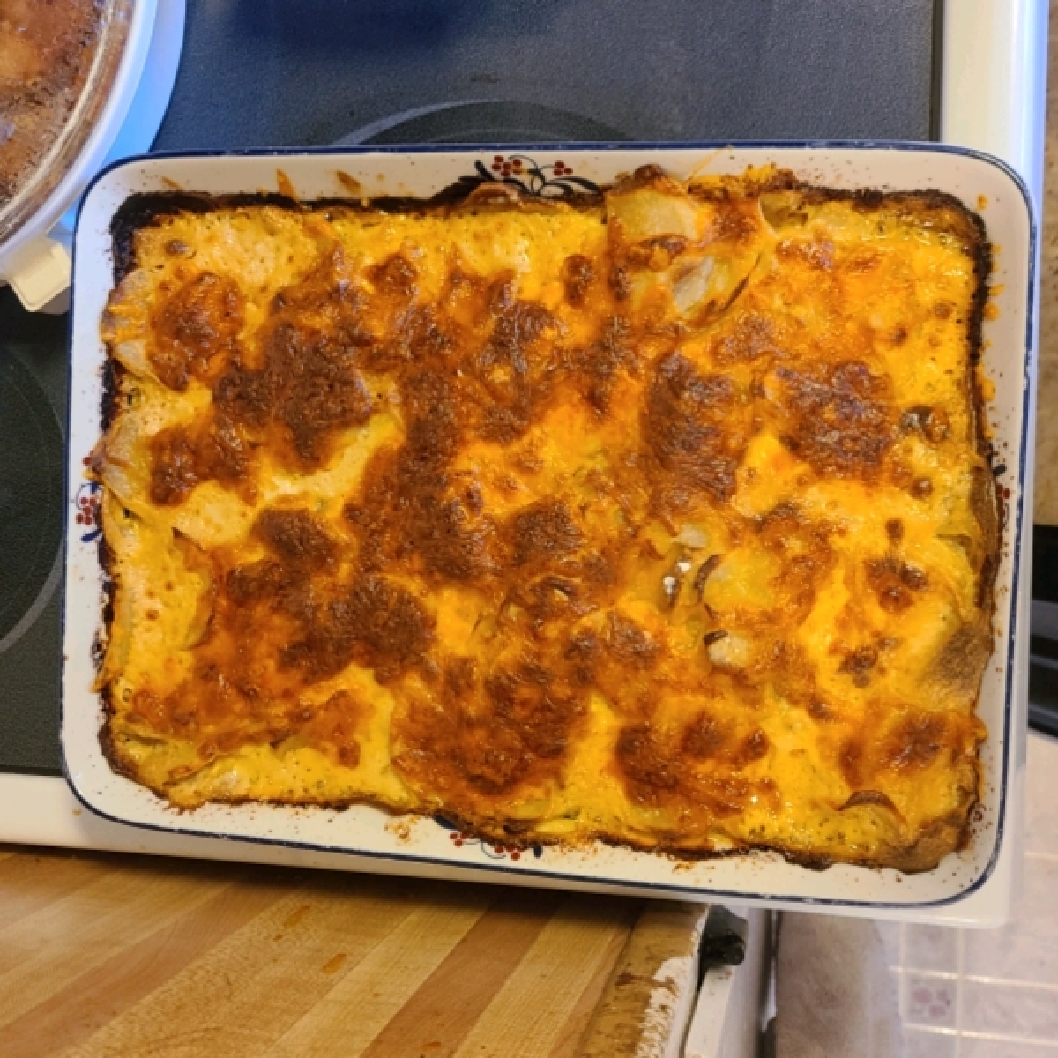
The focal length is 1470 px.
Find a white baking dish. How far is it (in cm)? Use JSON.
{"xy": [542, 178], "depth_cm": 54.2}
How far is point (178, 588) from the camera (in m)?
0.576
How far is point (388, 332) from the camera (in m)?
0.554
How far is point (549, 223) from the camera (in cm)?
54.9
